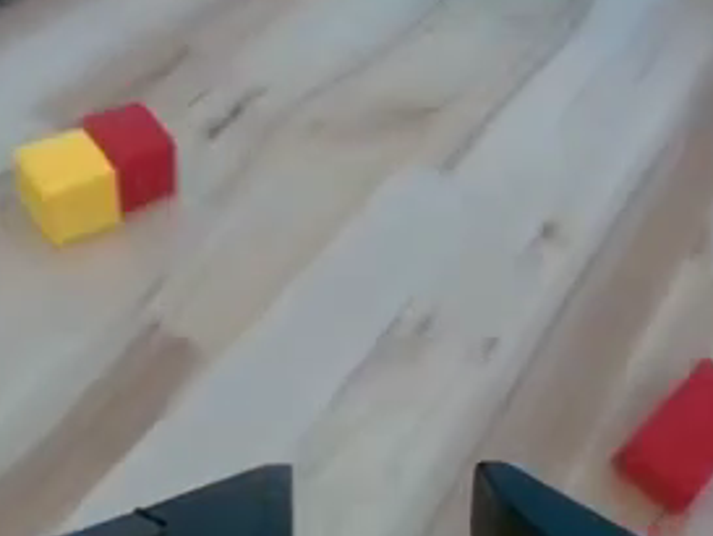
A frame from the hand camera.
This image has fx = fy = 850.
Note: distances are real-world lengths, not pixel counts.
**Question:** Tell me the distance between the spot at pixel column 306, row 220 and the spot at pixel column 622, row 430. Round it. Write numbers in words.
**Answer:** Six inches.

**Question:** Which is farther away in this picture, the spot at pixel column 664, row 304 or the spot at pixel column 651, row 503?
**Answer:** The spot at pixel column 664, row 304.

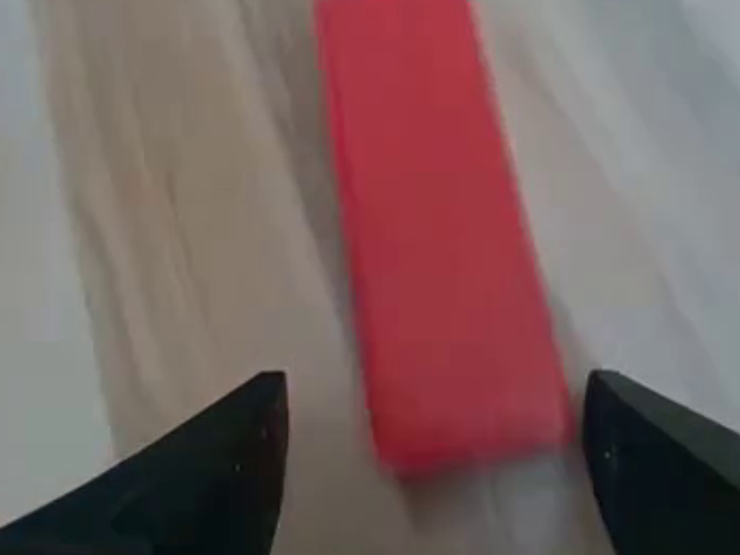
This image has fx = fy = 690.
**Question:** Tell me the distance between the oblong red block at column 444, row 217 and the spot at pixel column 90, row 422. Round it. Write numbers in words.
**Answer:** Three inches.

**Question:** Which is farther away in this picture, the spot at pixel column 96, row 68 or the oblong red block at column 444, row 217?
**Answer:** The spot at pixel column 96, row 68.

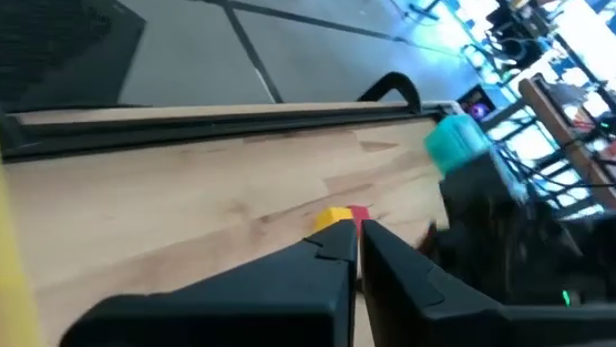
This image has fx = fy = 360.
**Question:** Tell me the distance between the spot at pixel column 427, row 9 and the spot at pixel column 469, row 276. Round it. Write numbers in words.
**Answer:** One hundred ninety-six inches.

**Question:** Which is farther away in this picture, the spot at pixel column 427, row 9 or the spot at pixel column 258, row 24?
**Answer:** The spot at pixel column 427, row 9.

